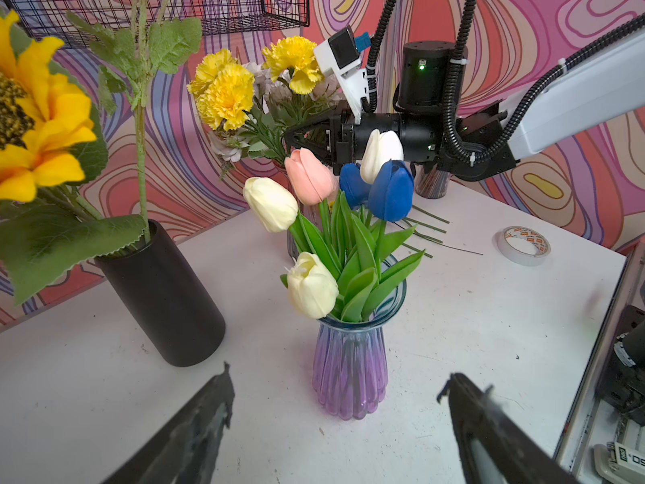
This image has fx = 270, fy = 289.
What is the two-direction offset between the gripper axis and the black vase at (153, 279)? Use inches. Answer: 8.4 in left, then 3.8 in down.
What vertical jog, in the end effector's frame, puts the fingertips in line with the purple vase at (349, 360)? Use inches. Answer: 5.8 in down.
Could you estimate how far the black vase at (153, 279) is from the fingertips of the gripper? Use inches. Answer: 12.1 in.
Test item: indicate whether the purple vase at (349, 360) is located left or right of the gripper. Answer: Right.
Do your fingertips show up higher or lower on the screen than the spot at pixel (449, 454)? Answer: Higher.
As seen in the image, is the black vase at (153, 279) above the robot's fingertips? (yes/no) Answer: Yes.
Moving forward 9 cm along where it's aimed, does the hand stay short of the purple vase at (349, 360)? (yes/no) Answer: Yes.
